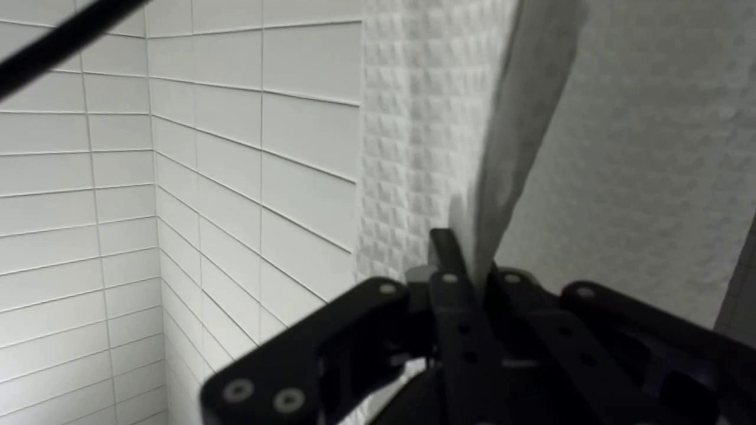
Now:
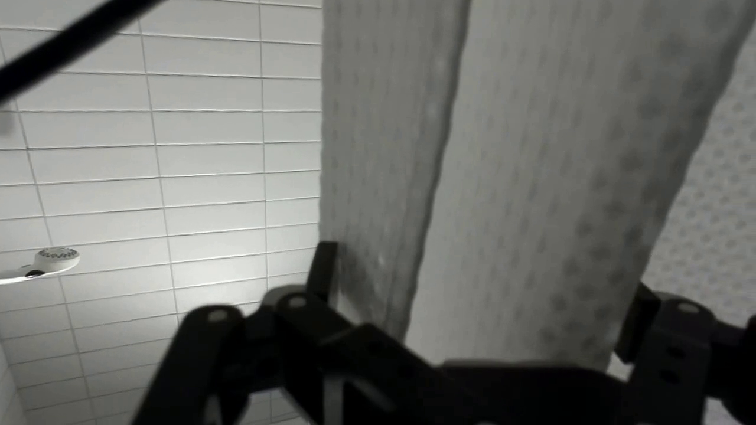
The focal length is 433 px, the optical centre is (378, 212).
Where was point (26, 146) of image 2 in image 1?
out of view
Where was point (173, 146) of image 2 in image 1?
out of view
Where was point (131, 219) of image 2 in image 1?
out of view
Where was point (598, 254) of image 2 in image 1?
moved
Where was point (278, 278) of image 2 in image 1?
[0, 421]
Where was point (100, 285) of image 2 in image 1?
out of view
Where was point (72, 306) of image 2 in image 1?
out of view
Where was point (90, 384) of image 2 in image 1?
out of view
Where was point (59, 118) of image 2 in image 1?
out of view
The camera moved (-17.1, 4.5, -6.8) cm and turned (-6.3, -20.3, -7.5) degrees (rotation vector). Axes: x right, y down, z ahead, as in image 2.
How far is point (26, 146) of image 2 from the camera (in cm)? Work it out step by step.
Same point in image 1: out of view, so can't triangulate
Depth: about 87.6 cm
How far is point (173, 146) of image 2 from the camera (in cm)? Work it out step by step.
Same point in image 1: out of view, so can't triangulate
Depth: about 97.0 cm
